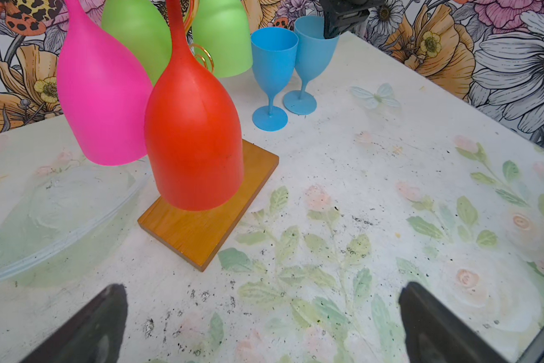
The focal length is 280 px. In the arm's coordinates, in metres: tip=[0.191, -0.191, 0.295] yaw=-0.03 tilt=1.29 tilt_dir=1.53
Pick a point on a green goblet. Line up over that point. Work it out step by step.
Green goblet: at (133, 21)
Spot straight below the gripper: below the image
Error right in the image ≈ -0.132 m
Error up in the image ≈ 0.263 m
Image right, in the arm's axes = (cos(yaw), sin(yaw)) = (cos(-0.03), sin(-0.03)) = (1.000, -0.030)
Image up, in the arm's axes = (-sin(yaw), cos(yaw)) = (0.030, 1.000)
Move = error right × image right + error up × image up = -0.132 × (1.000, -0.030) + 0.263 × (0.030, 1.000) = (-0.124, 0.267) m
New position = tip + move = (0.191, -0.191) + (-0.124, 0.267) = (0.067, 0.076) m
Length of the move = √((-0.124)² + 0.267²) = 0.294 m
Lined up already (within 0.02 m)? 0.294 ≥ 0.02, so no
